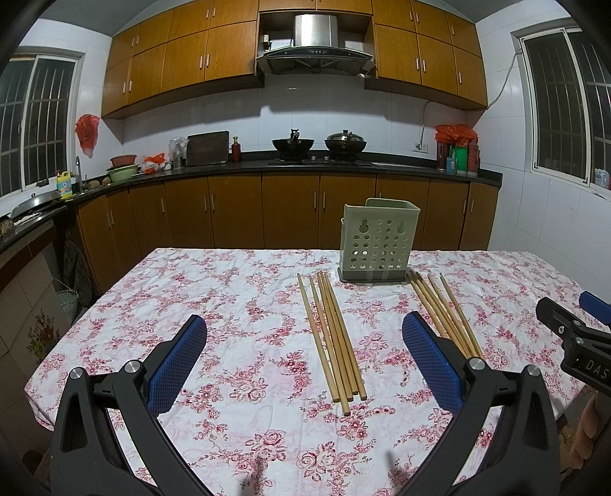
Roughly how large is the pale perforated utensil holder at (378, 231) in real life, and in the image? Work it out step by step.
Physical size ≈ 15.7 cm
Opposite edges: (376, 281), (381, 199)
Size in the image = √((381 - 376)² + (281 - 199)²) = 82 px
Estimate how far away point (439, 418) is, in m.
0.165
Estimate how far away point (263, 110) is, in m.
1.802
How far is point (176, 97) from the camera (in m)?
1.576
